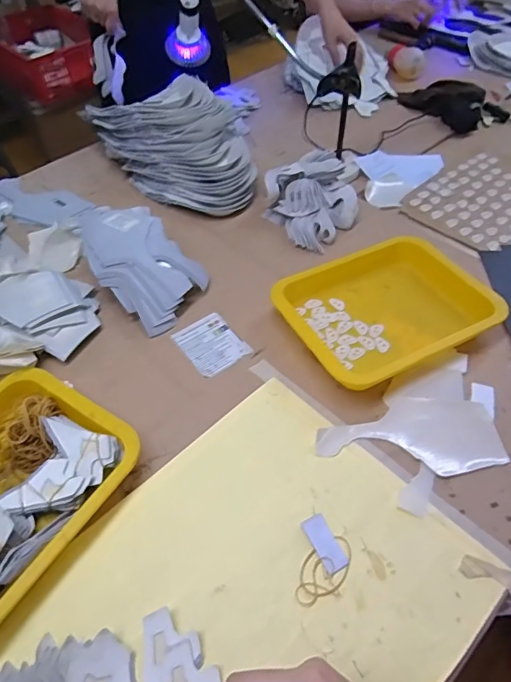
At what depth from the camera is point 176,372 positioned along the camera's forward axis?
0.579m

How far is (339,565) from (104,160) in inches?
31.25

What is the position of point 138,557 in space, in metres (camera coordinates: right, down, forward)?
(-0.112, 0.207, 0.450)

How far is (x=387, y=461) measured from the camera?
509 millimetres

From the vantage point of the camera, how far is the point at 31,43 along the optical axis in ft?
6.642

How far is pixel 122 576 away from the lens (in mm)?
438

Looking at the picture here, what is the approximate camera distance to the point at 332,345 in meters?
0.597

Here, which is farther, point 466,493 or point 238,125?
point 238,125

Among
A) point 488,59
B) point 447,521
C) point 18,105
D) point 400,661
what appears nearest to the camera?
point 400,661

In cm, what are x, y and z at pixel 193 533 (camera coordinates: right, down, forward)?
(-6.2, 19.0, 46.7)

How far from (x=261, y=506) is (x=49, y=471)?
0.718 feet

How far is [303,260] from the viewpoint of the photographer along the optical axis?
2.316 ft

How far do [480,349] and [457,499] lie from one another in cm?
20.6

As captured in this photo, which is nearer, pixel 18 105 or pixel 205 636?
pixel 205 636

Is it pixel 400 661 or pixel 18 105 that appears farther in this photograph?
pixel 18 105

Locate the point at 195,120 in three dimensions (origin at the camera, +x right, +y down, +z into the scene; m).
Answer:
(-0.100, -0.363, 0.788)

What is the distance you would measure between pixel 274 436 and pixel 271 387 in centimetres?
6.6

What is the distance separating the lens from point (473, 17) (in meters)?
1.304

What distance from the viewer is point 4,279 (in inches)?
25.86

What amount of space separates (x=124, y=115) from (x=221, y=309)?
0.430m

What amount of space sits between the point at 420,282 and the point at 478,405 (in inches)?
7.68

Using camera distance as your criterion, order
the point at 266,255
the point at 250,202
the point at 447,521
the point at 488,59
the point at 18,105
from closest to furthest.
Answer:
the point at 447,521 → the point at 266,255 → the point at 250,202 → the point at 488,59 → the point at 18,105

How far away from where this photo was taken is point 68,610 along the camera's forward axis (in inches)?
16.13
